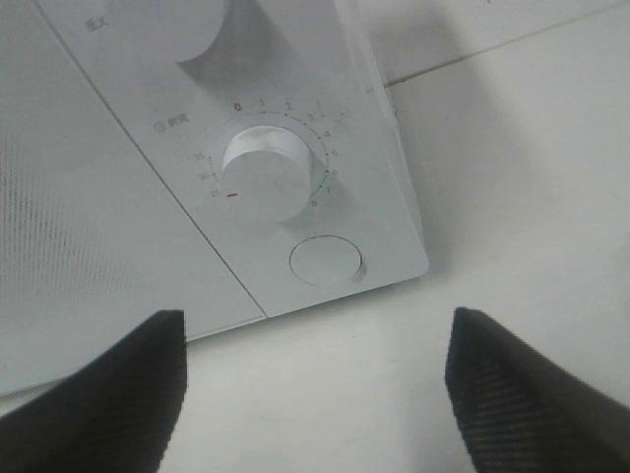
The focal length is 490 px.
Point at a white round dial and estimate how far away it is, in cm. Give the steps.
Position in the image: (266, 174)
Edge pixels: (265, 220), (268, 126)
Size in pixels = √((268 - 265)² + (220 - 126)²) = 94 px
Actual size ≈ 3.8 cm
Distance from the camera = focal length × actual size / size in pixels = 490 × 3.8 / 94 = 19.8 cm
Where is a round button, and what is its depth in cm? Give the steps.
Position in the image: (327, 260)
Edge pixels: (289, 261), (361, 261)
Size in pixels = 361 - 289 = 72 px
Actual size ≈ 3.5 cm
Distance from the camera = focal length × actual size / size in pixels = 490 × 3.5 / 72 = 23.8 cm
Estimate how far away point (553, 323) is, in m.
0.225
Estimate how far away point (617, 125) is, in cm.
30.0
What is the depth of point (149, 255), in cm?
23.7
